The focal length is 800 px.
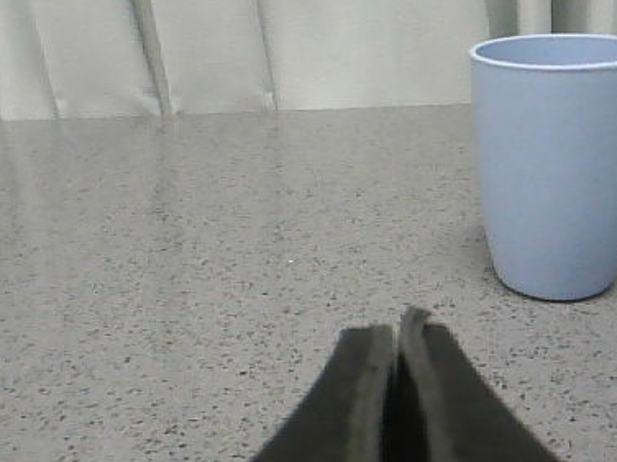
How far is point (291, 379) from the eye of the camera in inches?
11.99

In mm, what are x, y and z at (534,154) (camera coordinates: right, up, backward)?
(89, 30, -310)

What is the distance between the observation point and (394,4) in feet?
2.151

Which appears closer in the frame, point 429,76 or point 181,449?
point 181,449

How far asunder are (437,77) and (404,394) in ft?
1.950

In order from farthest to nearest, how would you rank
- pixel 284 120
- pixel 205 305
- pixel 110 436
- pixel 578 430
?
pixel 284 120
pixel 205 305
pixel 110 436
pixel 578 430

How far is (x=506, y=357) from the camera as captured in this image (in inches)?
12.01

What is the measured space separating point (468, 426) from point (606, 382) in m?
0.219

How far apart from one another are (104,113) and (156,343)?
408 millimetres

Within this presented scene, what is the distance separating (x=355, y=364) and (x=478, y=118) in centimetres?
24.5

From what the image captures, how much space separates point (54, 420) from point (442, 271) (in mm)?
178

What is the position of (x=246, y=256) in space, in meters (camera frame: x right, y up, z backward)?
(-0.031, -0.013, -0.411)

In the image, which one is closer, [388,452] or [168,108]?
[388,452]

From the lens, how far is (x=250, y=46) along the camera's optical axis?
0.673 meters

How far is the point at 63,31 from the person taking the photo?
67.6cm

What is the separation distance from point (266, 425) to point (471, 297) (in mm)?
118

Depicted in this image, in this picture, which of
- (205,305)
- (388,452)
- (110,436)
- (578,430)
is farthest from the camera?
(205,305)

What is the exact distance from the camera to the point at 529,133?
30.7cm

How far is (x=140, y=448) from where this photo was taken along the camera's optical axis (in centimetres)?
27.5

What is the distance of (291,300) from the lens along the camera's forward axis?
14.32 inches

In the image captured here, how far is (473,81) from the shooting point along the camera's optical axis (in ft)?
1.084

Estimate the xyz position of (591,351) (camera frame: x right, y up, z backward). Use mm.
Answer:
(109, -47, -304)

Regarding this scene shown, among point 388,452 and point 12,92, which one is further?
point 12,92
